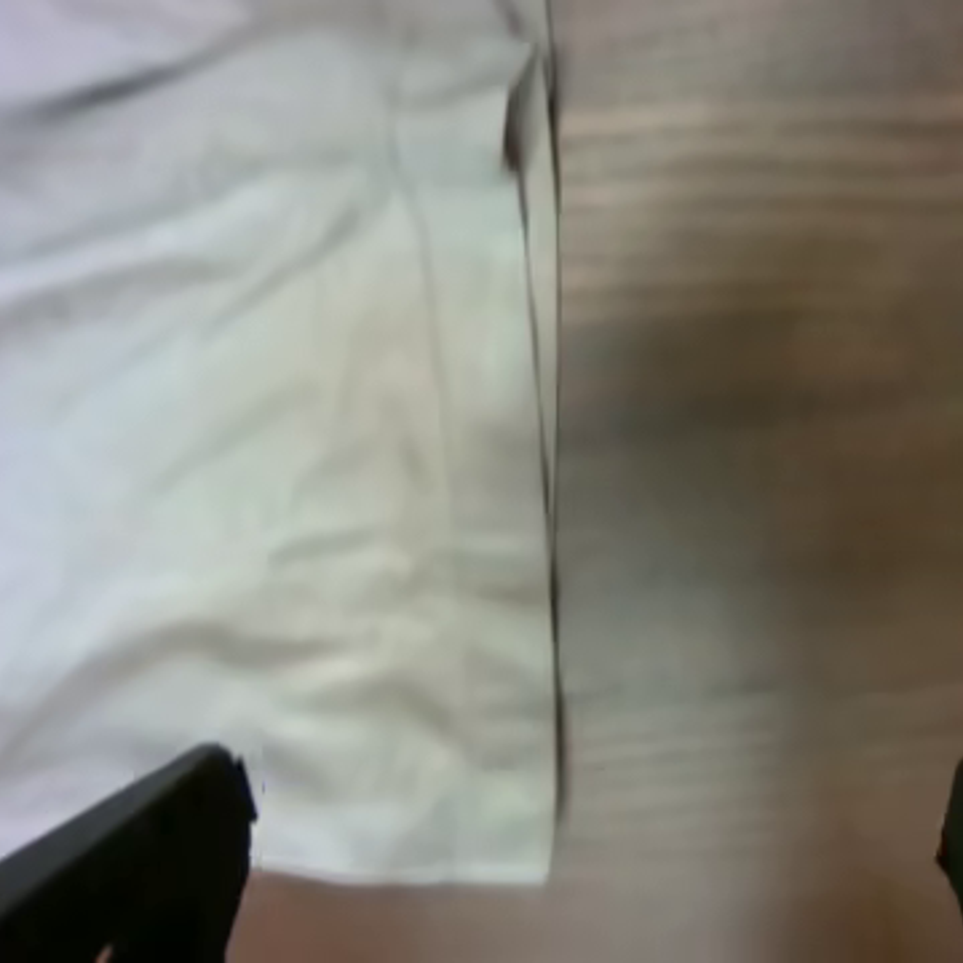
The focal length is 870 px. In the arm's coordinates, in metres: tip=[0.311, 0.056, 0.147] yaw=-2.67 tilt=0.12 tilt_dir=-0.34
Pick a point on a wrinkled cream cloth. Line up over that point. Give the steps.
Wrinkled cream cloth: pixel (151, 496)
Going straight down, the gripper lands at: (647, 418)
Error right in the image ≈ -0.150 m
Error up in the image ≈ -0.029 m
Image right, in the arm's axes = (cos(yaw), sin(yaw)) = (cos(-2.67), sin(-2.67)) = (-0.891, -0.454)
Image up, in the arm's axes = (-sin(yaw), cos(yaw)) = (0.454, -0.891)
Move = error right × image right + error up × image up = -0.150 × (-0.891, -0.454) + (-0.029) × (0.454, -0.891) = (0.120, 0.094) m
New position = tip + move = (0.311, 0.056) + (0.120, 0.094) = (0.431, 0.150) m
Distance to move = √(0.120² + 0.094²) = 0.152 m
Lined up to begin with (within 0.02 m)? 0.152 ≥ 0.02, so no
